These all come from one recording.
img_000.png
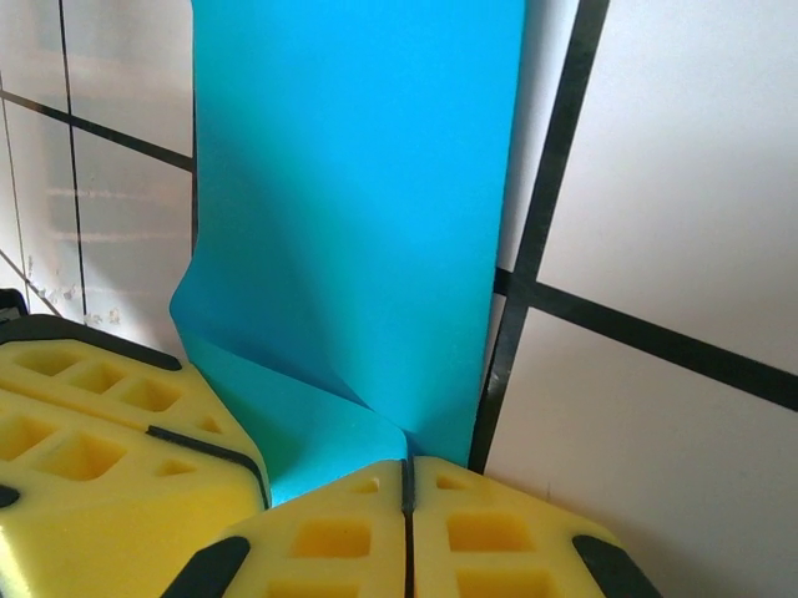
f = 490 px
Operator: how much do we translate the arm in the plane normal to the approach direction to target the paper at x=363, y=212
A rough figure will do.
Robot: left by 1 centimetre and up by 5 centimetres
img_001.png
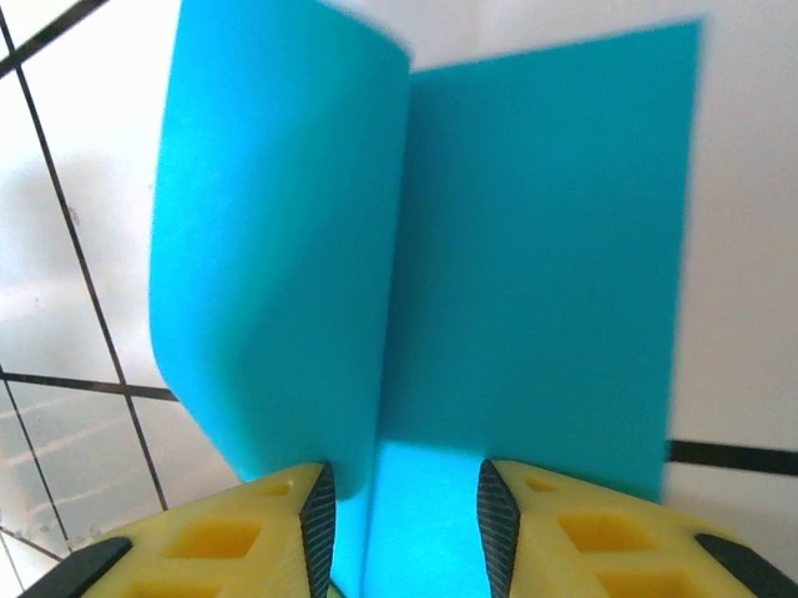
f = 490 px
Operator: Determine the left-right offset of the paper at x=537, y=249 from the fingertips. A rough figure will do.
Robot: right by 2 centimetres
